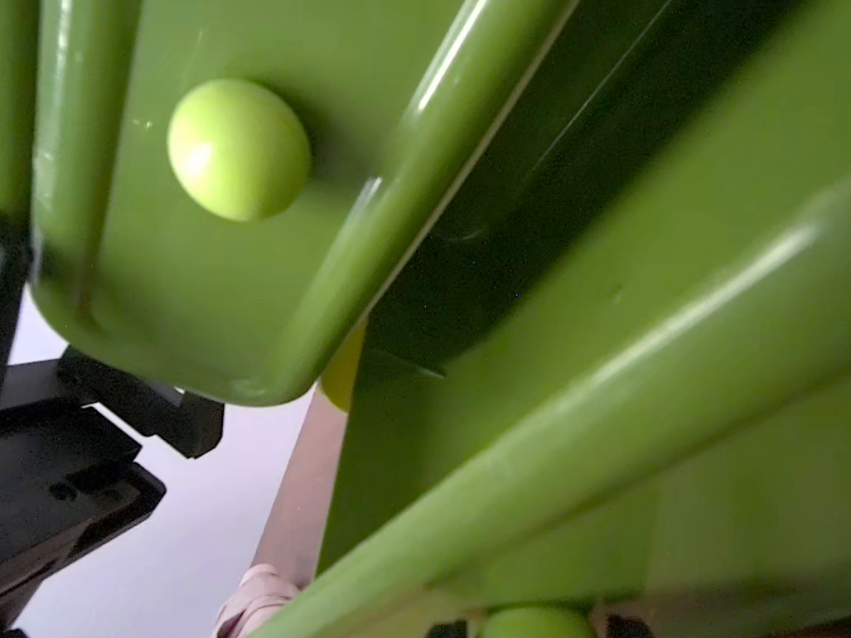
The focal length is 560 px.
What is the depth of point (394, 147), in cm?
10.6
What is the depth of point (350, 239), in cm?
12.1
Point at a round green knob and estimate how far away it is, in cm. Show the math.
Position in the image: (237, 138)
Edges: (198, 202), (277, 96)
Size in pixels = sqrt((277 - 198)^2 + (202 - 96)^2) = 132 px
True size ≈ 2.2 cm
Distance = focal length * true size / size in pixels = 560 * 2.2 / 132 = 9.3 cm
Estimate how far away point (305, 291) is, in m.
0.133
